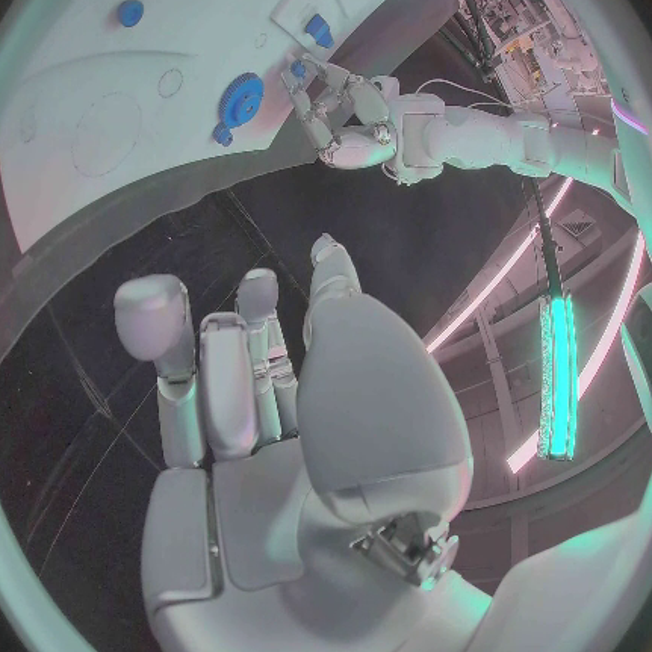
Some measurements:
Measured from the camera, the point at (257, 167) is 38.4 cm away.
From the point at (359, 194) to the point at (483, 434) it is 248.3 cm.
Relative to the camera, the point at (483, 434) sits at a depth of 186.3 cm.
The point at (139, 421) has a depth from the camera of 48.2 cm.
